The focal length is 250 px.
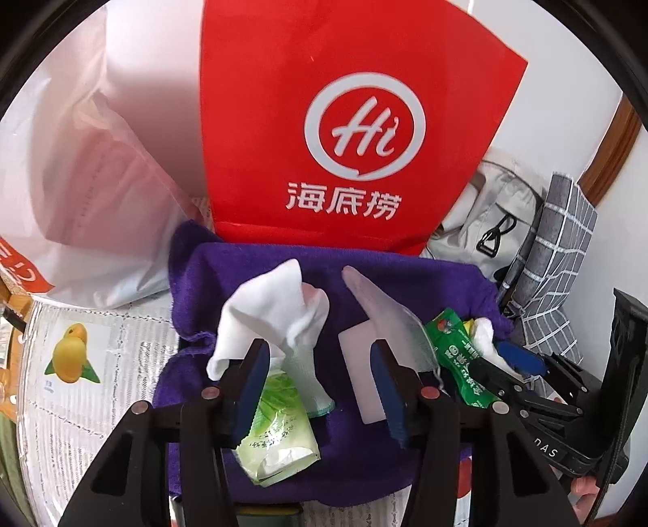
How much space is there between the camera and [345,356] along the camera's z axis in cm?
19.5

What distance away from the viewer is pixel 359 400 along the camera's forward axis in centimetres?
17.6

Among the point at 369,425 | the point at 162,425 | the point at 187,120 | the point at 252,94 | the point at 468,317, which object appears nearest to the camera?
the point at 162,425

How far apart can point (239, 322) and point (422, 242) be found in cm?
20.6

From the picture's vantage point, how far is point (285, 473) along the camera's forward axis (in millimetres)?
131

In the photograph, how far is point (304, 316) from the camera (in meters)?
0.189

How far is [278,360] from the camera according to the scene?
16.2 cm

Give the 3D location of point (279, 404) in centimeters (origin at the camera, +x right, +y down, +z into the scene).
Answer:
(-2.6, 7.8, 14.4)

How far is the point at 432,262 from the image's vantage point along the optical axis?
26.2cm

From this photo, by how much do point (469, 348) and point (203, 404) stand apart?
23.0cm

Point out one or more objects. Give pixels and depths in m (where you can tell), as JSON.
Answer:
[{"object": "green tissue pack", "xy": [280, 430], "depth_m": 0.140}, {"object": "white cloth", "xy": [276, 304], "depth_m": 0.169}, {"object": "green snack packet", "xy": [458, 357], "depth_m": 0.203}, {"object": "translucent mesh pouch", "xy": [385, 312]}, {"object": "red paper bag", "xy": [344, 122], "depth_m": 0.138}, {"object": "purple towel", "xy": [251, 276]}]

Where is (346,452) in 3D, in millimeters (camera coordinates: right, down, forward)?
(21, 136, 165)

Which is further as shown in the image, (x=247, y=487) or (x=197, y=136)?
(x=197, y=136)

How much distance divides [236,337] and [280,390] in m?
0.045

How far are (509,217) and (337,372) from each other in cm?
26.7

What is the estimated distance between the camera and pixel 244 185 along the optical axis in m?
0.176

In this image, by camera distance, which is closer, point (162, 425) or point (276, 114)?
point (162, 425)

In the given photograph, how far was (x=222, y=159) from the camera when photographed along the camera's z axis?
0.155m
